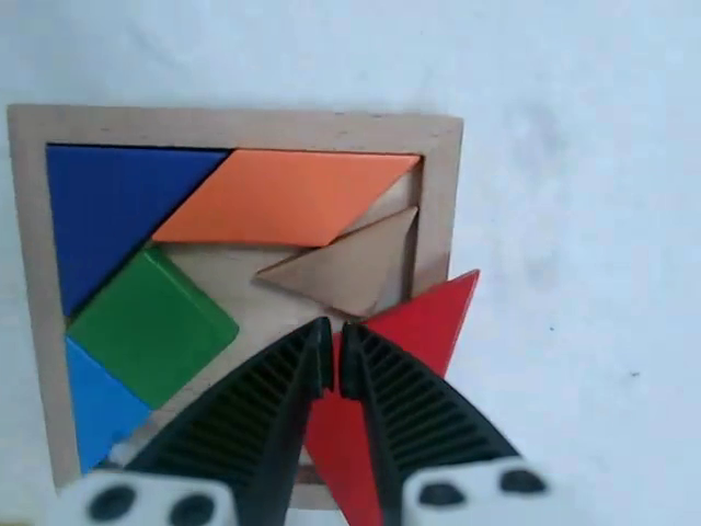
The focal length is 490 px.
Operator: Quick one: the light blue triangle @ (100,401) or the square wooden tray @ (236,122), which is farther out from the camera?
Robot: The farther one is the light blue triangle.
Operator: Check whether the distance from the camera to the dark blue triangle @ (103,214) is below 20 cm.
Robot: Yes
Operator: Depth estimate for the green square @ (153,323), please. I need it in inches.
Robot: Looks like 5.9 in.
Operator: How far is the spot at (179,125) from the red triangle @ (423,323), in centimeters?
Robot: 8.9 cm or so.
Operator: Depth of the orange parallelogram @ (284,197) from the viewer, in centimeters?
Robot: 14.2 cm from the camera.
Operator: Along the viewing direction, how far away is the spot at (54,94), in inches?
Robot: Maybe 5.6 in.
